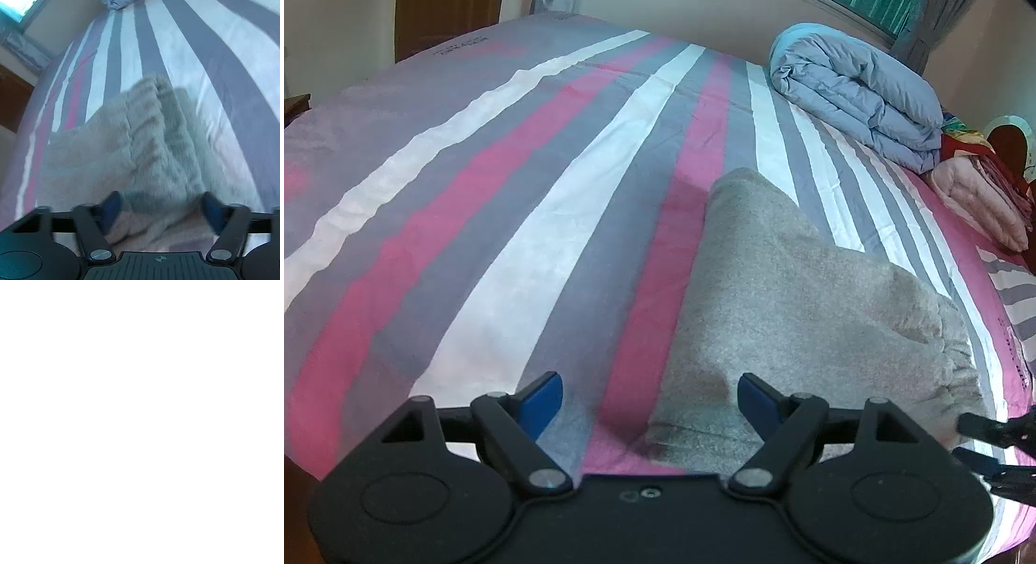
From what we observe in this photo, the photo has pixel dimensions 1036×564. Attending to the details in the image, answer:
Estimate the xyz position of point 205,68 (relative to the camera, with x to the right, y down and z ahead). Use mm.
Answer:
(89, -101, 260)

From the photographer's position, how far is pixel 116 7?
733mm

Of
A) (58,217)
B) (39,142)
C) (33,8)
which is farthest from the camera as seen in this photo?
(33,8)

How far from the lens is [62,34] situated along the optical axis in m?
1.52

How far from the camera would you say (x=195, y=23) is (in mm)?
332

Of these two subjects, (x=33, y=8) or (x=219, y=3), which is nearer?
(x=219, y=3)

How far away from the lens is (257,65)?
0.20 m

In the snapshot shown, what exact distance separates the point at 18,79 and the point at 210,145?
2106mm

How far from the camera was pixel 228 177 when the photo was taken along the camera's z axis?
0.17 meters

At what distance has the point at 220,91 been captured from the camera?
0.23m

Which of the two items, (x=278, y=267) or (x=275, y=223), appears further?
(x=275, y=223)

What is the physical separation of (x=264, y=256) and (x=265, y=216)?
32 mm

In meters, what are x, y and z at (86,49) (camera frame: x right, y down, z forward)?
(-0.230, -0.379, 0.768)

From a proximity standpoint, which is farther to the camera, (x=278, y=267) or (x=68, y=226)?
(x=68, y=226)

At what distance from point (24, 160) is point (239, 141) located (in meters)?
0.76

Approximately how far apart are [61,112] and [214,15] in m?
0.50

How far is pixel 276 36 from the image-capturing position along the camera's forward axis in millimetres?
196

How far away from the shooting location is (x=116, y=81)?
0.42 meters

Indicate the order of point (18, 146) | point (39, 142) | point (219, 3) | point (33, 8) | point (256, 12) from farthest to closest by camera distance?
point (33, 8) > point (18, 146) > point (39, 142) > point (219, 3) > point (256, 12)

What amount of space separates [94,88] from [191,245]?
0.44 metres

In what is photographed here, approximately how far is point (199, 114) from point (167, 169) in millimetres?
117

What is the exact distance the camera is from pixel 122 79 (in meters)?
0.41

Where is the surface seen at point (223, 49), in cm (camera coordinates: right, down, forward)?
(11.7, -13.2, 25.3)
